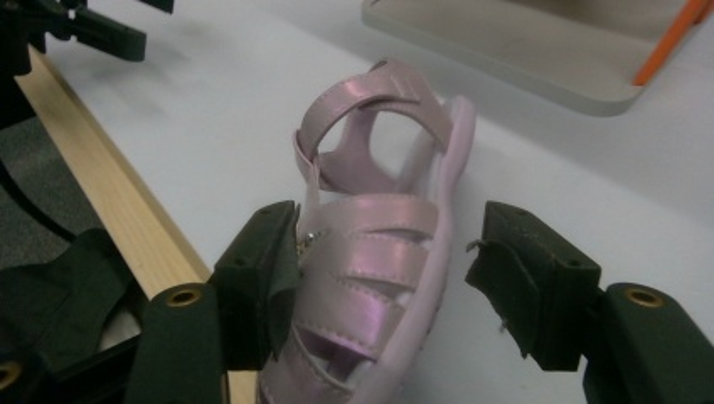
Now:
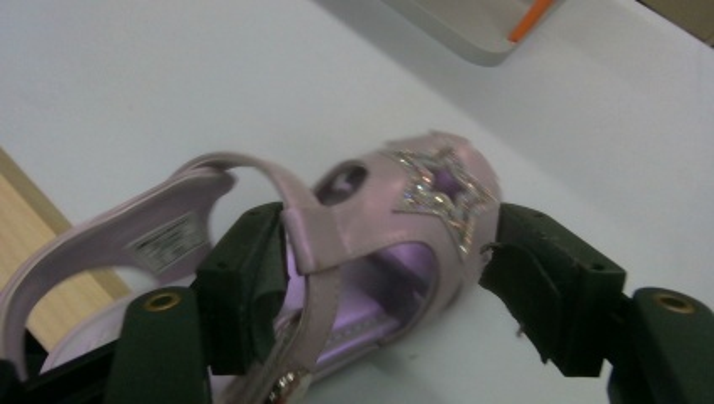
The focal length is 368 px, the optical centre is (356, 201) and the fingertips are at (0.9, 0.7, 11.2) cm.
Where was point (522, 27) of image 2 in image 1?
[649, 69]
